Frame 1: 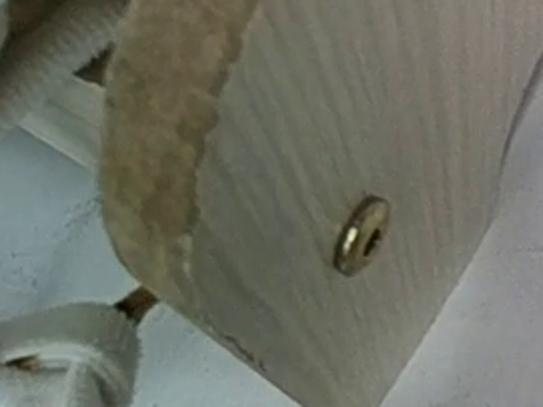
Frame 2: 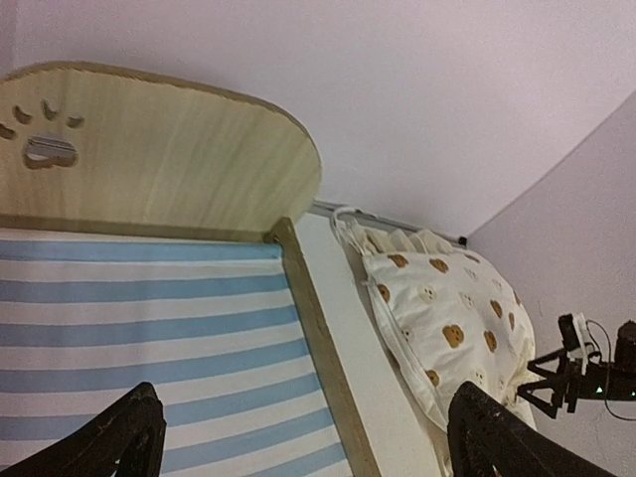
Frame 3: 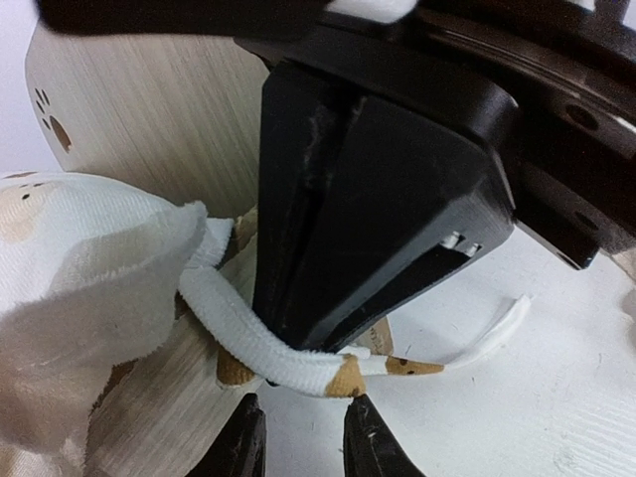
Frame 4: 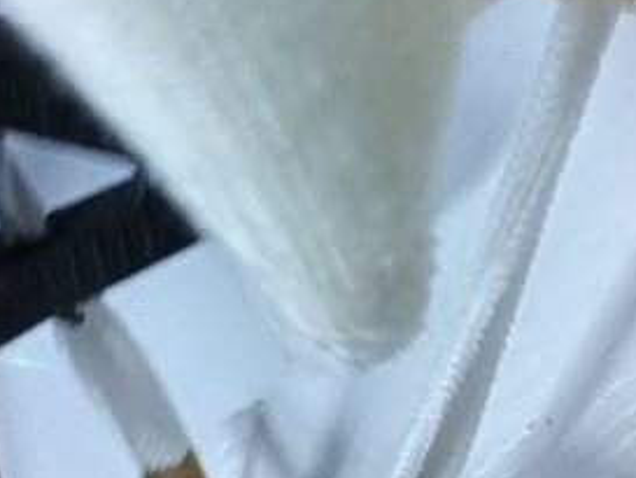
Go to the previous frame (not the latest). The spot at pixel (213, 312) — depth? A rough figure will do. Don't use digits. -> Eight centimetres.
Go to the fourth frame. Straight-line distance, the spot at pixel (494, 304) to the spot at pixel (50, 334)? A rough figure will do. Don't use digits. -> Sixteen centimetres.
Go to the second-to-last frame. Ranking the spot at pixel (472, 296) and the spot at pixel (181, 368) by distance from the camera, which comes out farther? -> The spot at pixel (472, 296).
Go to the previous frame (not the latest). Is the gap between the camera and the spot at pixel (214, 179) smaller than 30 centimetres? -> Yes.
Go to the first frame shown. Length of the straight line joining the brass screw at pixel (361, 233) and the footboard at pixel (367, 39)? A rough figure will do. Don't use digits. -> Three centimetres.
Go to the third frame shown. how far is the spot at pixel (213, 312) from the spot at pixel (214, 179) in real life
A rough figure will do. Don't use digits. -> Eight centimetres.
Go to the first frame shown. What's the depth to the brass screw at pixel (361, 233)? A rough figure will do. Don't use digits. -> Nine centimetres.
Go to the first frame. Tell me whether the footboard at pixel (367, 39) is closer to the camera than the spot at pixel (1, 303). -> Yes.
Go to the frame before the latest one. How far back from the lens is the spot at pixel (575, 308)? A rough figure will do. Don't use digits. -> Sixteen centimetres.
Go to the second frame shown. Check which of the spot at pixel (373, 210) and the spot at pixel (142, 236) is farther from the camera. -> The spot at pixel (373, 210).
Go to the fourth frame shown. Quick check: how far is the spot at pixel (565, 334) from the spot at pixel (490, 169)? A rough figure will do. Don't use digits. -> Four centimetres.
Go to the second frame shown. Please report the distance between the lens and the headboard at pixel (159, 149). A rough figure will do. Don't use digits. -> Twenty-five centimetres.
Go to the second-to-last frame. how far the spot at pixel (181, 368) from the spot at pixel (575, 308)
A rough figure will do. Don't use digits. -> Twenty-one centimetres.
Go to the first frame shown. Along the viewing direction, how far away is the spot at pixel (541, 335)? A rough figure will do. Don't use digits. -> Eighteen centimetres.
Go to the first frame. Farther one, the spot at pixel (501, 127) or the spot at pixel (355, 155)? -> The spot at pixel (501, 127).
